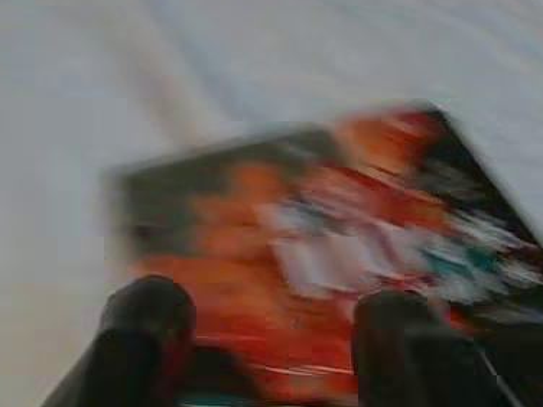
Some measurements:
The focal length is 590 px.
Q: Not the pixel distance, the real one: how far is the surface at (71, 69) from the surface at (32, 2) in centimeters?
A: Somewhere around 9.3cm.
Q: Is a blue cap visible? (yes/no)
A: no
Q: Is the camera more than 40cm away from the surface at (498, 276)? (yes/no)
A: no
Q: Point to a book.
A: (335, 246)
